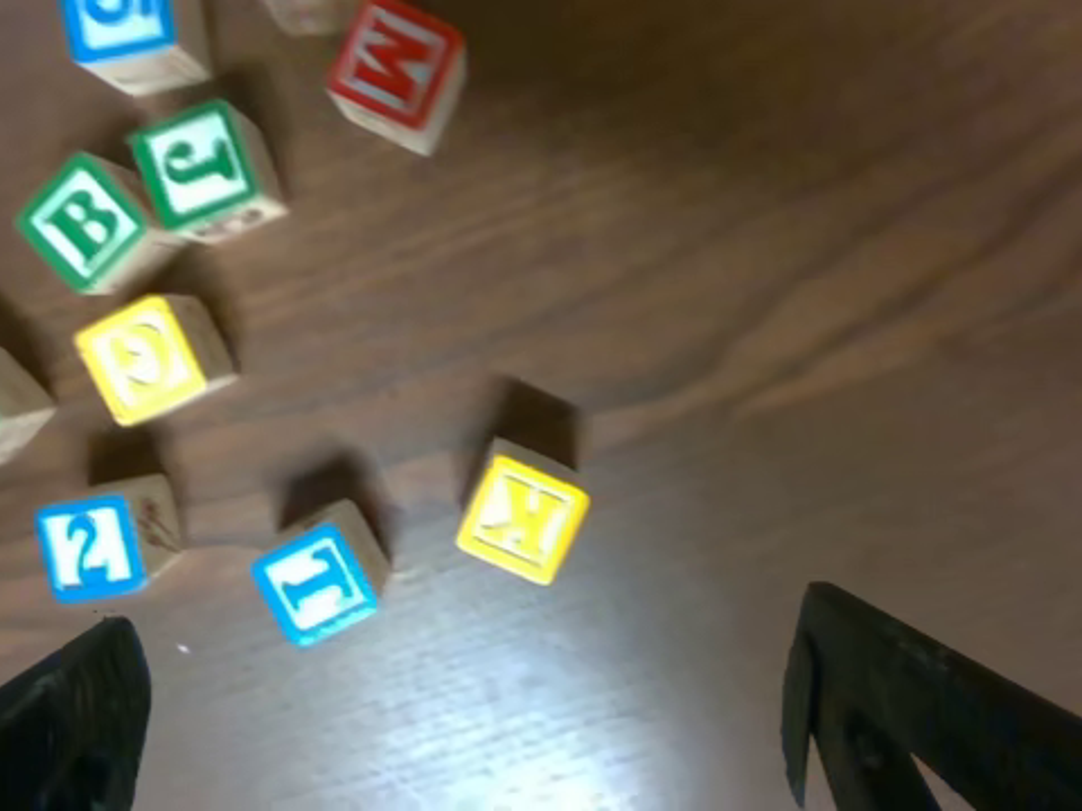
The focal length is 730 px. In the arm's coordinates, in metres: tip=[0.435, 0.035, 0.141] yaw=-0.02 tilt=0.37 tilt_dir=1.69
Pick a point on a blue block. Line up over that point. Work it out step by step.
Blue block: pixel (318, 573)
Going straight down, the gripper lands at: (474, 498)
Offset right in the image ≈ -0.047 m
Offset up in the image ≈ -0.023 m
Image right, in the arm's axes = (cos(yaw), sin(yaw)) = (cos(-0.02), sin(-0.02)) = (1.000, -0.020)
Image up, in the arm's axes = (-sin(yaw), cos(yaw)) = (0.020, 1.000)
Move = offset right × image right + offset up × image up = -0.047 × (1.000, -0.020) + (-0.023) × (0.020, 1.000) = (-0.047, -0.022) m
Target = tip + move = (0.435, 0.035) + (-0.047, -0.022) = (0.388, 0.013) m
Length of the move = √((-0.047)² + (-0.022)²) = 0.052 m
Lined up already (within 0.02 m)? 0.052 ≥ 0.02, so no
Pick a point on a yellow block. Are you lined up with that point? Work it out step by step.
Yellow block: pixel (152, 357)
Going straight down, the gripper lands at: (474, 498)
Offset right in the image ≈ -0.094 m
Offset up in the image ≈ 0.041 m
Image right, in the arm's axes = (cos(yaw), sin(yaw)) = (cos(-0.02), sin(-0.02)) = (1.000, -0.020)
Image up, in the arm's axes = (-sin(yaw), cos(yaw)) = (0.020, 1.000)
Move = offset right × image right + offset up × image up = -0.094 × (1.000, -0.020) + 0.041 × (0.020, 1.000) = (-0.093, 0.043) m
Target = tip + move = (0.435, 0.035) + (-0.093, 0.043) = (0.342, 0.078) m
Length of the move = √((-0.093)² + 0.043²) = 0.102 m
Lined up (within 0.02 m)? 0.102 ≥ 0.02, so no
